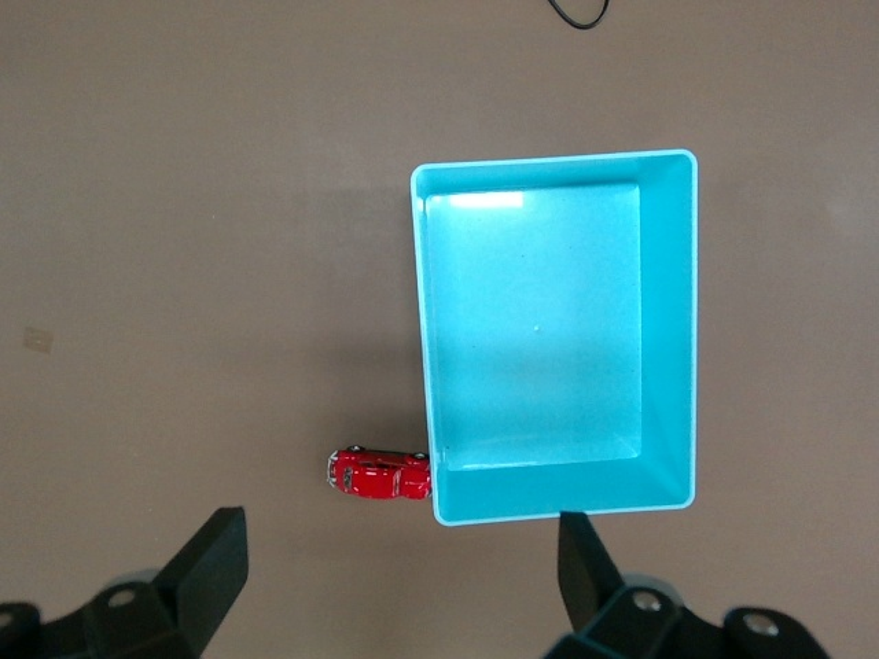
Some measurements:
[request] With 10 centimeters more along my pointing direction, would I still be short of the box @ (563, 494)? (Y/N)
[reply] Y
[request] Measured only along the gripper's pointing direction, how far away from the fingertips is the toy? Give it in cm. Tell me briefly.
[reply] Estimated 36.6 centimeters.
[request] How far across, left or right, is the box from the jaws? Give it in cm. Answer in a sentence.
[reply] I'd say 13.2 centimeters to the right.
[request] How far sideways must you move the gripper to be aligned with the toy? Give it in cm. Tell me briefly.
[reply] Estimate: 5.2 centimeters to the left.
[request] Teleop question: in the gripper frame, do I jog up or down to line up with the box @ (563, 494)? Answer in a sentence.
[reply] It's down.
